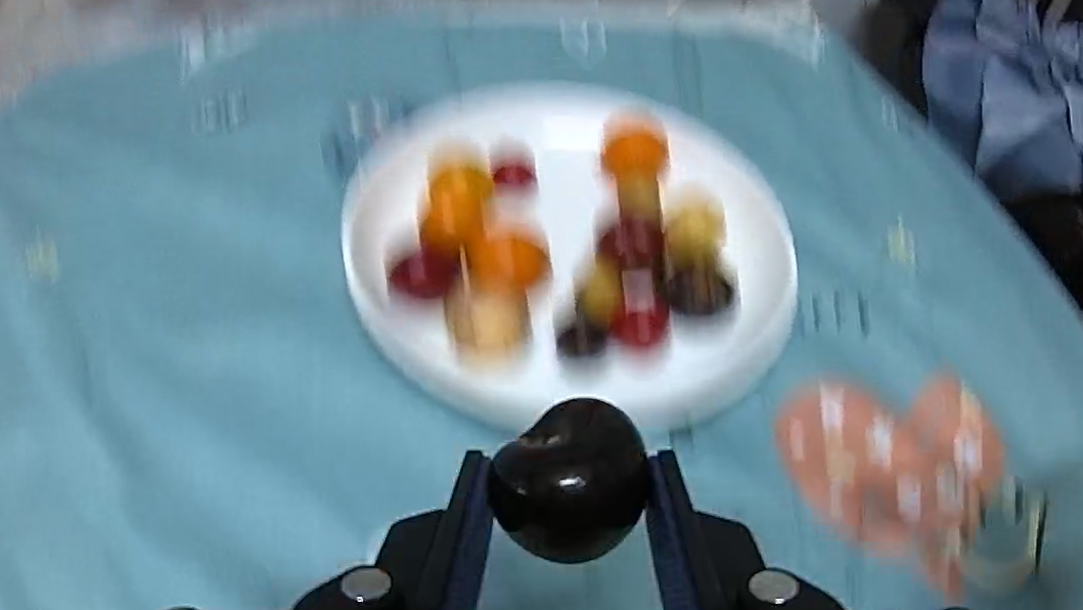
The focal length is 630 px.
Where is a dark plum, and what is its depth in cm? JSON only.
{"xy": [568, 492], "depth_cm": 11.0}
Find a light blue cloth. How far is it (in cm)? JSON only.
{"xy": [159, 272], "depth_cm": 32.8}
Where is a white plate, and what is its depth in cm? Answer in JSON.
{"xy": [731, 364], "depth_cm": 31.0}
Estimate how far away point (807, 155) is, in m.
0.462
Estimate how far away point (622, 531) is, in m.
0.116
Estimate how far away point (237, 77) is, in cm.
46.5
